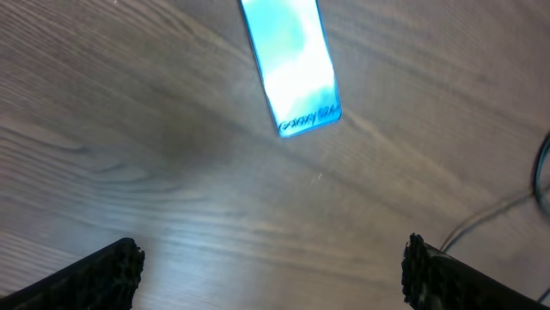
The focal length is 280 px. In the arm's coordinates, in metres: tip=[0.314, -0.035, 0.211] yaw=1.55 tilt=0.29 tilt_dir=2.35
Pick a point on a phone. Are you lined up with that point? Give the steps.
Phone: at (284, 21)
Spot straight below the gripper: (233, 137)
Error right in the image: about 0.053 m
Error up in the image: about 0.118 m
Image right, in the arm's axes = (cos(yaw), sin(yaw)) = (cos(1.55), sin(1.55)) = (0.021, 1.000)
Image up, in the arm's axes = (-sin(yaw), cos(yaw)) = (-1.000, 0.021)
Move = error right * image right + error up * image up = 0.053 * (0.021, 1.000) + 0.118 * (-1.000, 0.021) = (-0.117, 0.055) m
Target = tip + move = (0.314, -0.035) + (-0.117, 0.055) = (0.197, 0.020) m
Length of the move = sqrt((-0.117)^2 + 0.055^2) = 0.129 m
Lined up (within 0.02 m)? 0.129 >= 0.02, so no
